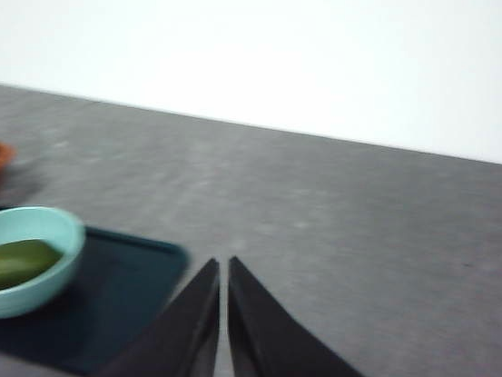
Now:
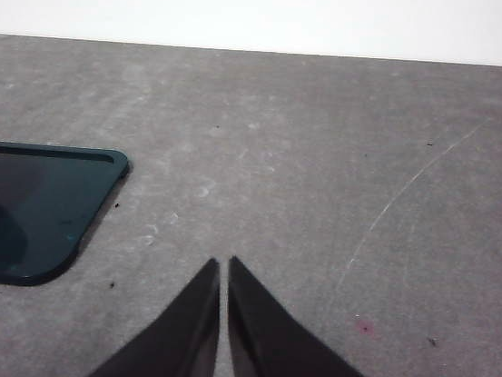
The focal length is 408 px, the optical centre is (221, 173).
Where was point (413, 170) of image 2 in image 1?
[447, 295]
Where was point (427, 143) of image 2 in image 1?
[463, 262]
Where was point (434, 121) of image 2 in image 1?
[476, 237]
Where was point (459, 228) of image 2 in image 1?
[480, 369]
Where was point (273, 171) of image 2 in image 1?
[314, 281]
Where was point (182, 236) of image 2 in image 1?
hidden
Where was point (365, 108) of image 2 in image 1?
[409, 214]
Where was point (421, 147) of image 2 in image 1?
[458, 268]
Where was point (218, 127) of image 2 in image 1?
[268, 224]
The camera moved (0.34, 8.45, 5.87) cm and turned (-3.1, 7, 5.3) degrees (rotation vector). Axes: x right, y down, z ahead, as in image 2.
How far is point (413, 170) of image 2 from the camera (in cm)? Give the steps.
Same point in image 1: (447, 295)
Lens distortion: small
Corrected for the turn = (447, 295) rotated by (3.1, -7, -5.3) degrees = (392, 247)
Shift in y = 247 − 170 = 77 px
Pixels from centre = 247 − 173 = 74 px
Depth = (focal length × move down − pixels from centre × move ahead) / shift = (408 × 8.45 − 74 × 5.87) / 77 = (3447.6 − 434.38) / 77 = 3013.22 / 77 = 39.1 cm
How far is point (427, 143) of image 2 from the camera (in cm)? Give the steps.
Same point in image 1: (463, 262)
Lens distortion: small
Corrected for the turn = (463, 262) rotated by (3.1, -7, -5.3) degrees = (404, 216)
Shift in y = 216 − 143 = 73 px
Pixels from centre = 216 − 173 = 43 px
Depth = (focal length × move down − pixels from centre × move ahead) / shift = (408 × 8.45 − 43 × 5.87) / 73 = (3447.6 − 252.41) / 73 = 3195.19 / 73 = 43.8 cm
